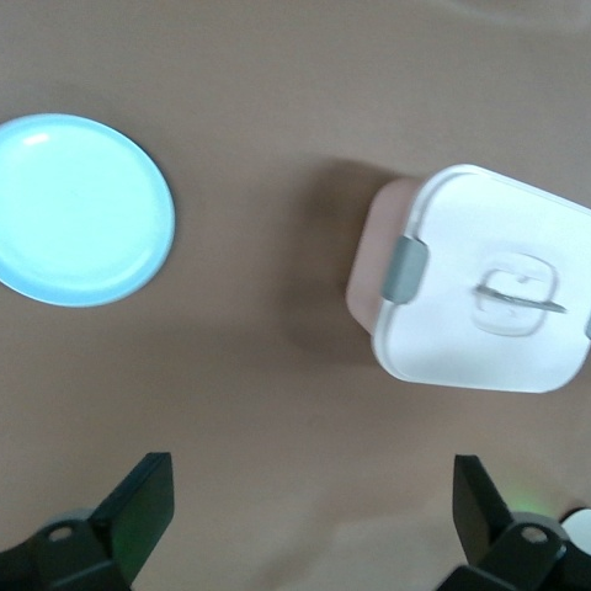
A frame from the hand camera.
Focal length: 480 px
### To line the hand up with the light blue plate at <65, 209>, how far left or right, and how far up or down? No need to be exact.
The gripper is lined up with the light blue plate at <65, 209> once it moves 26 centimetres to the left and 12 centimetres up.

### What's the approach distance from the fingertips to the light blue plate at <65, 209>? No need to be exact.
The remaining forward travel before the fingers are even with the light blue plate at <65, 209> is 32 centimetres.

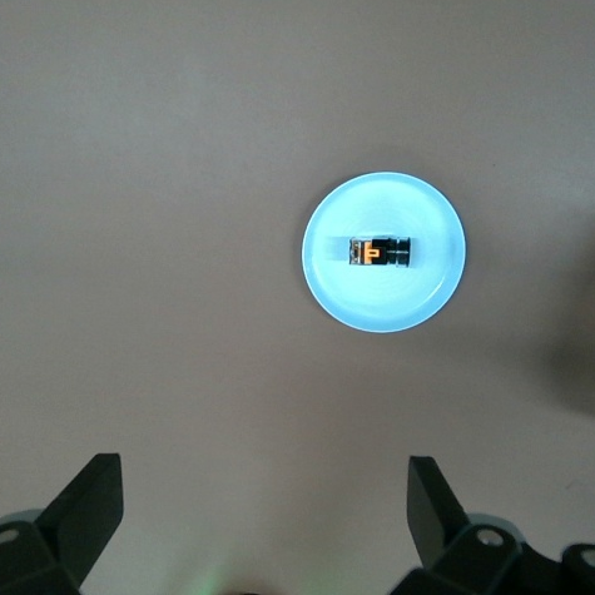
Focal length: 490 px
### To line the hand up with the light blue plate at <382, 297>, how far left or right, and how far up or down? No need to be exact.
The gripper is lined up with the light blue plate at <382, 297> once it moves 11 centimetres to the right and 3 centimetres up.

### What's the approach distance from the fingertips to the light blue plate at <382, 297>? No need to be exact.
The remaining forward travel before the fingers are even with the light blue plate at <382, 297> is 42 centimetres.

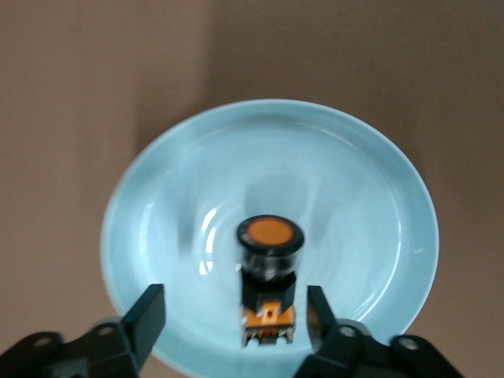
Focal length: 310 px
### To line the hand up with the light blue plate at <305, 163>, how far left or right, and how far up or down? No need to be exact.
The gripper is lined up with the light blue plate at <305, 163> once it moves 4 centimetres to the right and 8 centimetres up.

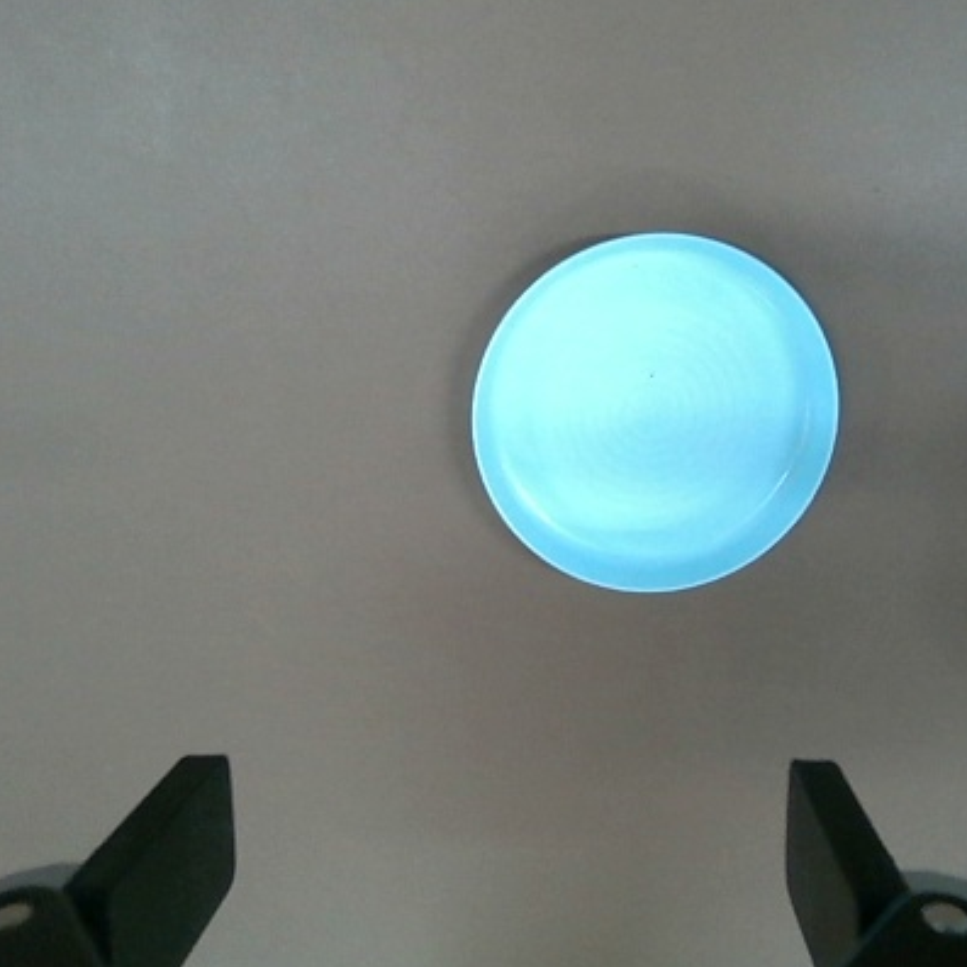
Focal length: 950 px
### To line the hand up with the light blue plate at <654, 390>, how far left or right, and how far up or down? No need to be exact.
The gripper is lined up with the light blue plate at <654, 390> once it moves 5 centimetres to the right and 7 centimetres up.

